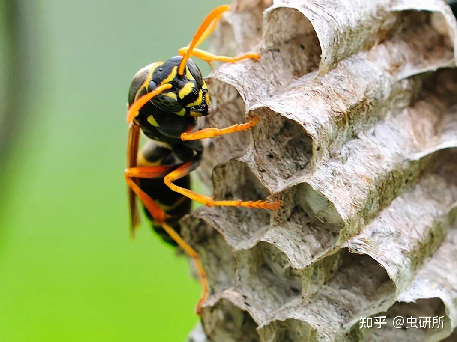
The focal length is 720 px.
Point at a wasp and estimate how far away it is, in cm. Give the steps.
Location: (174, 140)
Edges: (197, 311), (213, 10)
Size in the image = √((213 - 197)² + (311 - 10)²) = 301 px
Real size ≈ 1.9 cm
Distance from the camera = focal length × real size / size in the image = 720 × 1.9 / 301 = 4.5 cm
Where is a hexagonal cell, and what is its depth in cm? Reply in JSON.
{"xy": [280, 145], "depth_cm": 4.0}
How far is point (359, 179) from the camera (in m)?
0.038
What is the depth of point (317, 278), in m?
0.040
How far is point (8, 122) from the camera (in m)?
0.054
